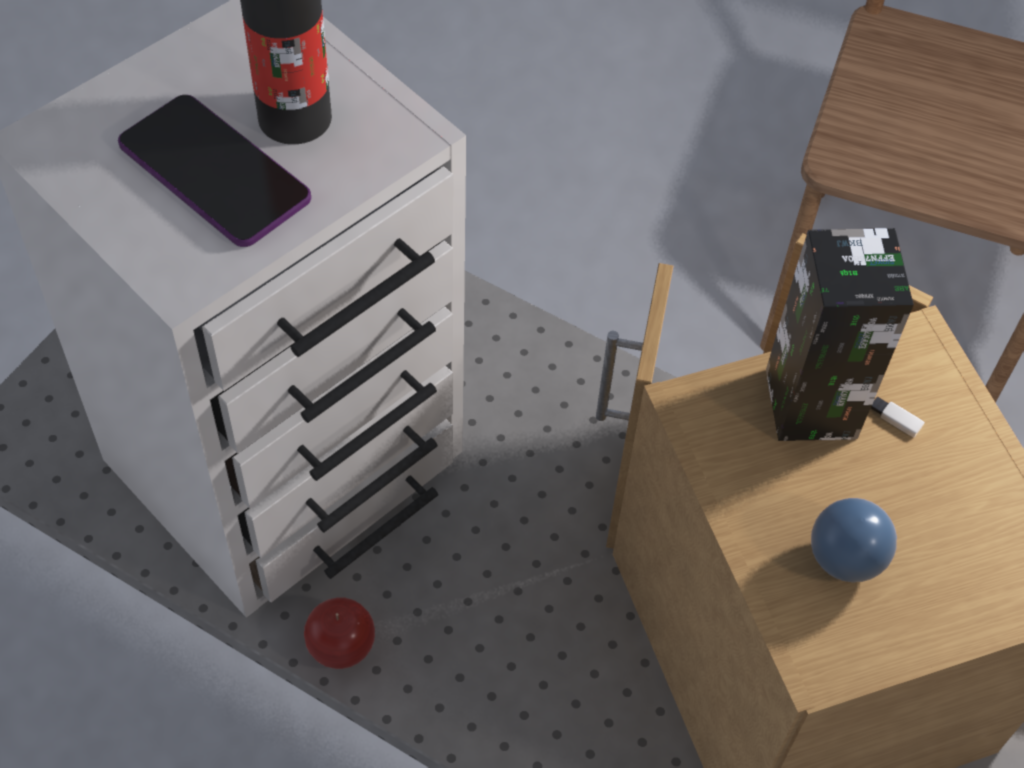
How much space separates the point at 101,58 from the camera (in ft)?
9.98

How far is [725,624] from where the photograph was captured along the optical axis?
1288mm

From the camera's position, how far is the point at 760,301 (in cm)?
275.9

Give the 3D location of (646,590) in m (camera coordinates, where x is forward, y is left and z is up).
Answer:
(1.504, -0.132, -0.202)

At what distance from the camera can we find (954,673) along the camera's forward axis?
3.989 feet

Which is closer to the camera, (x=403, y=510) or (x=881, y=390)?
(x=881, y=390)

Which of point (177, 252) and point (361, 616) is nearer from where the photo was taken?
point (177, 252)

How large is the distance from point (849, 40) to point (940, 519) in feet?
4.58

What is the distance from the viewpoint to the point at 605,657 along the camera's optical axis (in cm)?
153.1

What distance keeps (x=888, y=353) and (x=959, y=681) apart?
27.4 centimetres

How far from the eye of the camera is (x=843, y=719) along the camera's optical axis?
1216 millimetres

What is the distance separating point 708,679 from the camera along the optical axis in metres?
1.38

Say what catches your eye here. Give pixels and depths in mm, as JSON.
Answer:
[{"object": "phone", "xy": [215, 170], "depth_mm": 1208}, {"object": "USB stick", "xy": [897, 416], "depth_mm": 1315}]

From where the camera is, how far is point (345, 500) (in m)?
1.51

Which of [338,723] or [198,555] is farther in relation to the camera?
[338,723]

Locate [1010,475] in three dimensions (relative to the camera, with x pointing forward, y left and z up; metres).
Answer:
(1.296, -0.421, -0.077)

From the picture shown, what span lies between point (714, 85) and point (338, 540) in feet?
5.83

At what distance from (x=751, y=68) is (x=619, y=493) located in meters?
1.79
